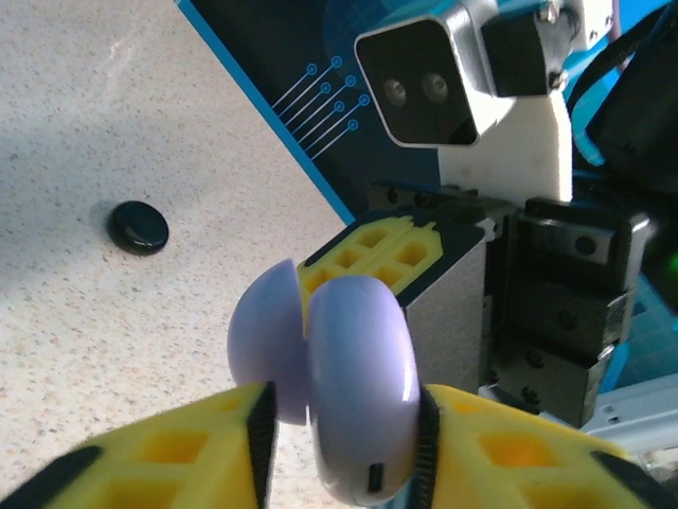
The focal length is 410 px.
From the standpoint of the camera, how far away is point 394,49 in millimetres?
124

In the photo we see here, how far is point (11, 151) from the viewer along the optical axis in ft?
0.987

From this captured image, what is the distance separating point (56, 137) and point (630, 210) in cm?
39.5

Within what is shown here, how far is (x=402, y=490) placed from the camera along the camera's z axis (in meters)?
0.081

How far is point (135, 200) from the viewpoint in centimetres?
34.2

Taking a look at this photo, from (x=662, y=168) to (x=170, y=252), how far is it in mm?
347

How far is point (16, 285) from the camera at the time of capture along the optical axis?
25.8 cm

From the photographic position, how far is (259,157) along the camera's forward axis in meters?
0.572

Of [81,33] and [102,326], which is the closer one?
[102,326]

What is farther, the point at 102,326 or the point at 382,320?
the point at 102,326

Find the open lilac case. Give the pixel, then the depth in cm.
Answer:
(360, 371), 7.2 cm

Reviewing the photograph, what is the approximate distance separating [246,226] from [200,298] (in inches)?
5.04

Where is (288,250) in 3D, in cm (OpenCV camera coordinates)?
(-6.2, -0.4, 51.2)

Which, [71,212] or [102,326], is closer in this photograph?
[102,326]

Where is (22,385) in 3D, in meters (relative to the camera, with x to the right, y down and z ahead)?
(-0.182, 0.075, 0.234)

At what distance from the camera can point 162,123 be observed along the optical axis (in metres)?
0.451

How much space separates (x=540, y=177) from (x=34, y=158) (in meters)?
0.351

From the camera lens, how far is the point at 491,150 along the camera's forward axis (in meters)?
0.147
